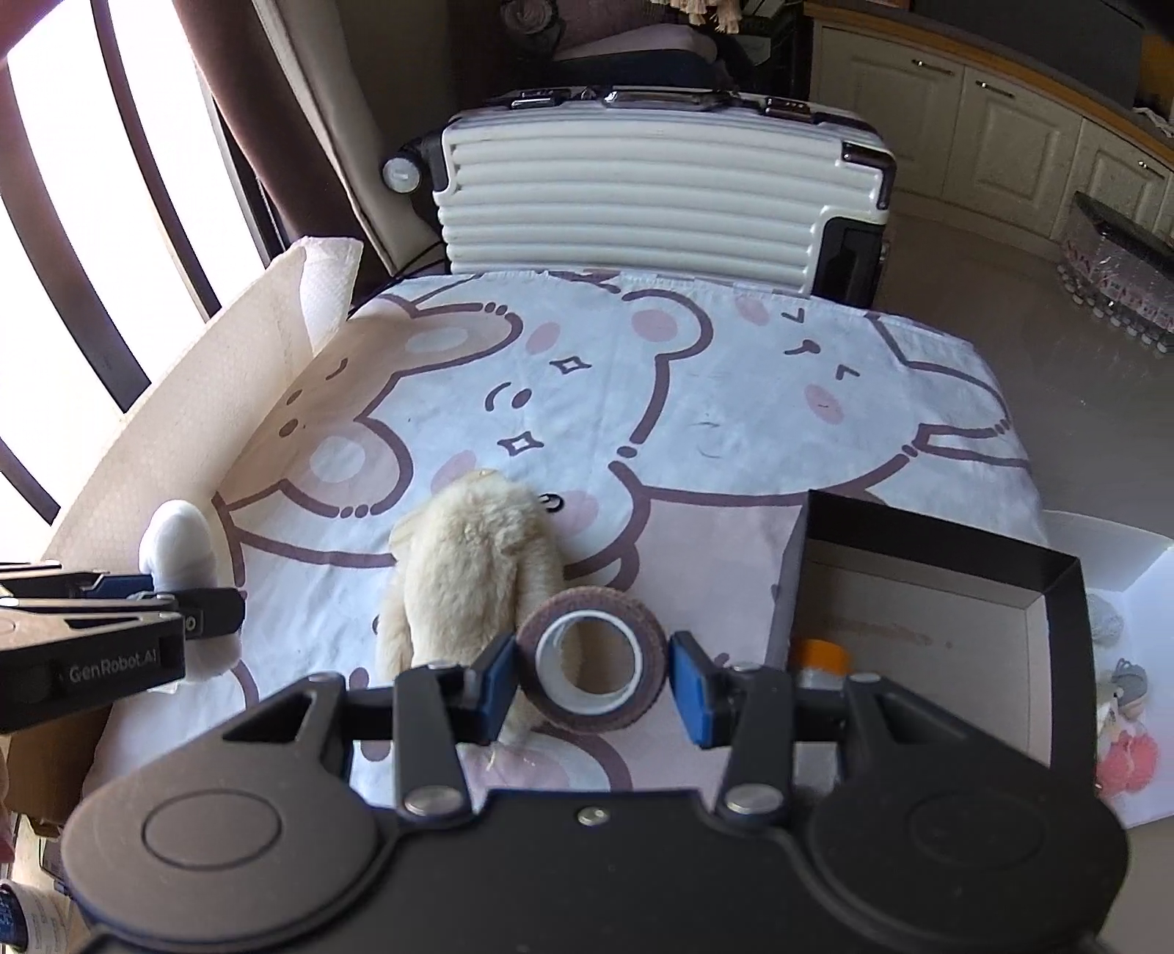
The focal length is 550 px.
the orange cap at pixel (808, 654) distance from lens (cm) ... 26
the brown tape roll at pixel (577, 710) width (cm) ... 4
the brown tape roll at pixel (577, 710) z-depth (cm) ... 13
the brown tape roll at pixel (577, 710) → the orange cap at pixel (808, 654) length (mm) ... 178
